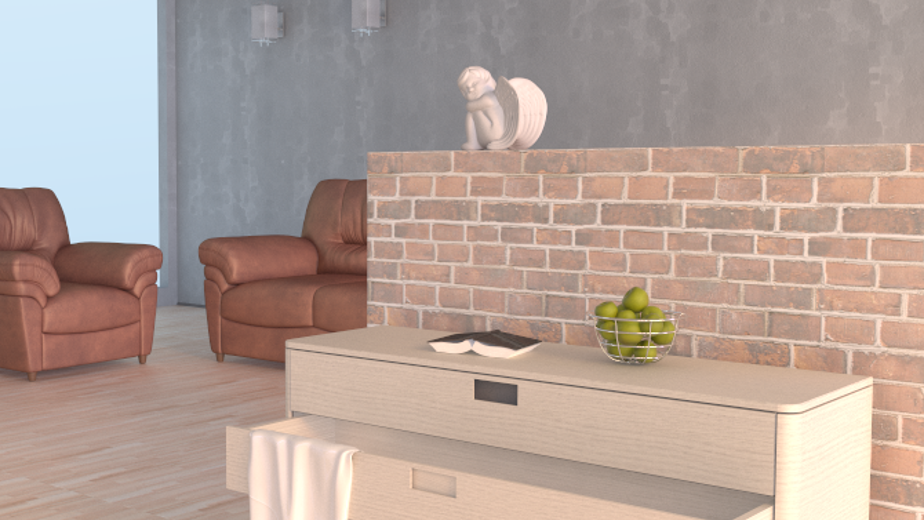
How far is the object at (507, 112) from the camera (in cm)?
306.9
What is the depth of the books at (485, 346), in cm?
268.0
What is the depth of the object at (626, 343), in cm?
250.0
